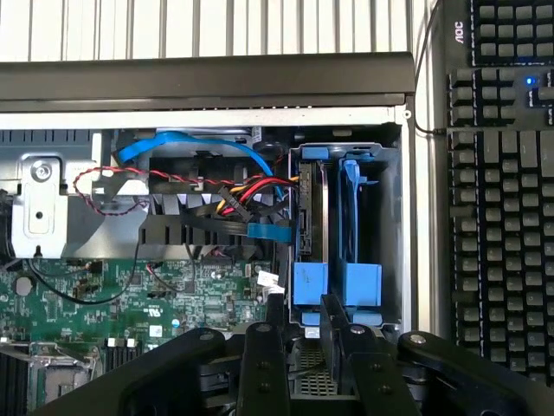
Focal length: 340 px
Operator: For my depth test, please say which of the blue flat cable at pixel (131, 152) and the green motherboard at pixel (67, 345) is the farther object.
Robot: the green motherboard
